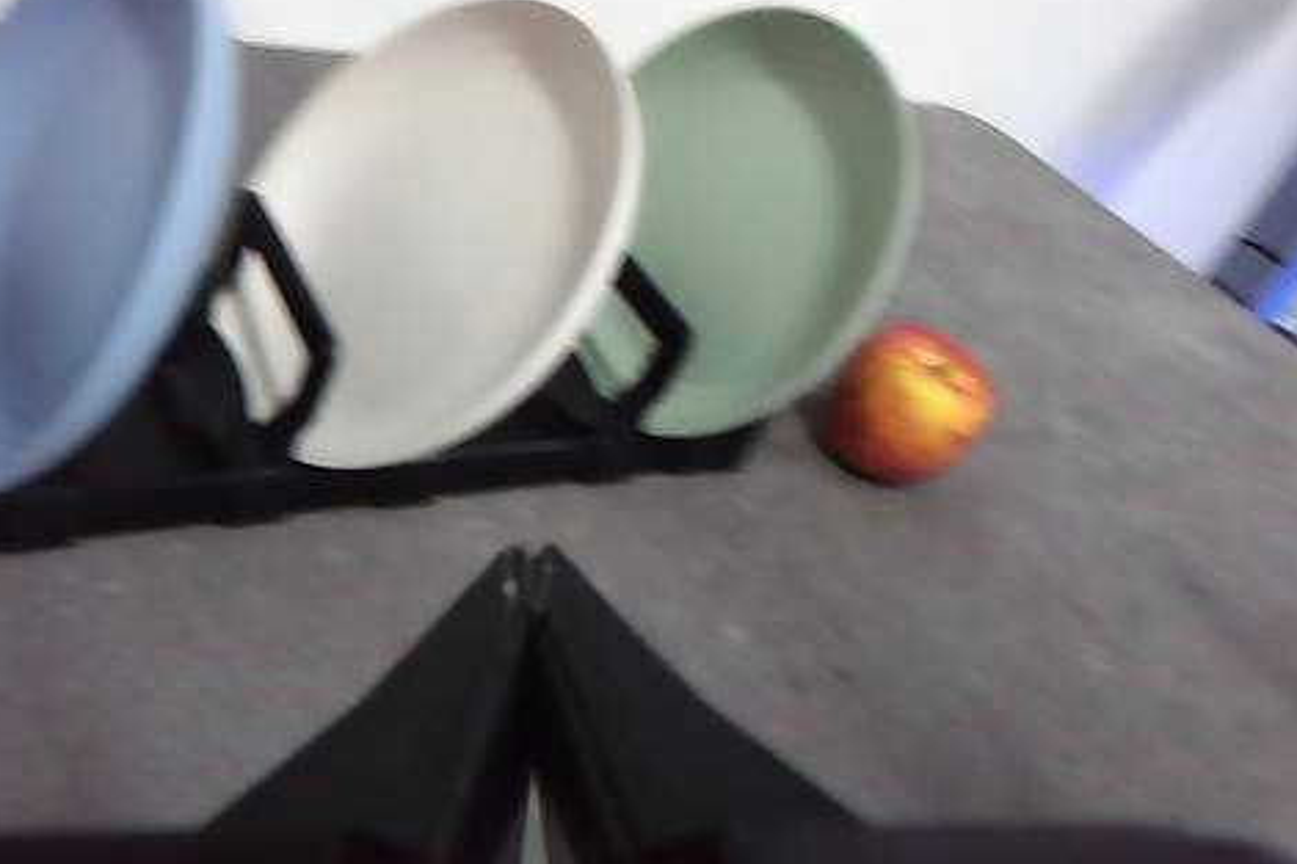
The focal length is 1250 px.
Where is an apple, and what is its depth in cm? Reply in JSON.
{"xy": [909, 404], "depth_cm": 58.0}
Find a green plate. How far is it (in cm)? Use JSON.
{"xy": [779, 139], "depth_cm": 55.6}
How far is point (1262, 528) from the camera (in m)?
0.700
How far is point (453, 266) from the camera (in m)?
0.487
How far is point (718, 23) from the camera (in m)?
0.573
